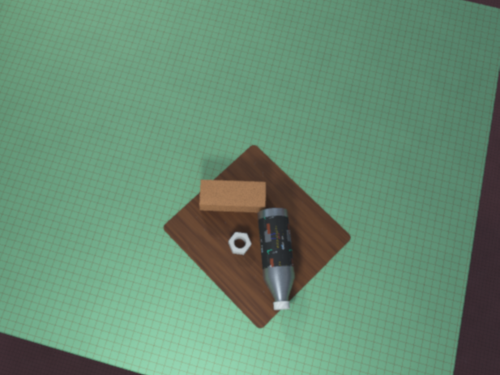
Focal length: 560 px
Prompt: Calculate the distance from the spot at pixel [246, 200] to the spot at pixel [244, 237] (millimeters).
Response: 74 millimetres

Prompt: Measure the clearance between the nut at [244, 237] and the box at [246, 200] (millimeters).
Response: 47 millimetres

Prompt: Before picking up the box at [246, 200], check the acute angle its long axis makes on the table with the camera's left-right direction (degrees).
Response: 1 deg

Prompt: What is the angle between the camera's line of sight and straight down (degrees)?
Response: 18 deg

